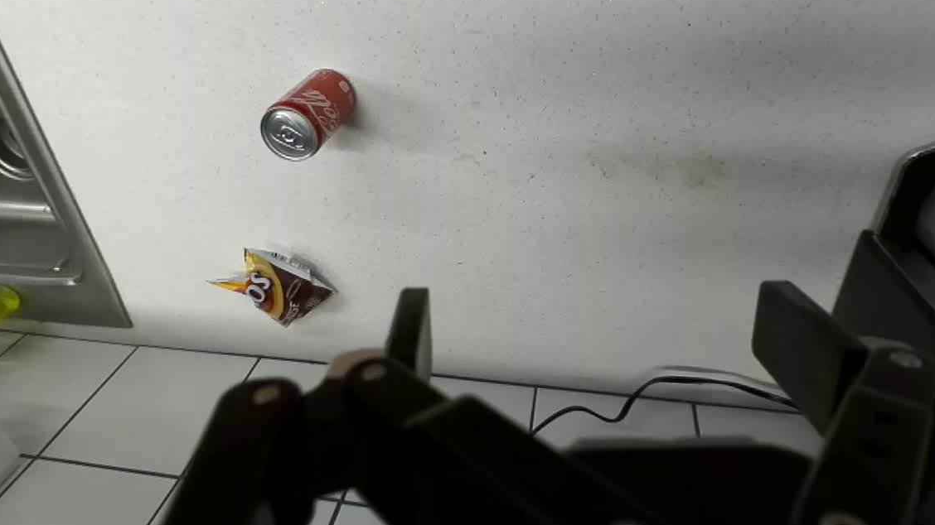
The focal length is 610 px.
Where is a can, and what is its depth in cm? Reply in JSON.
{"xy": [312, 108], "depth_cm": 55.2}
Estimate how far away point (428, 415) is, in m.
0.10
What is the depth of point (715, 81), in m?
0.56
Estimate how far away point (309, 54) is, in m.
0.61
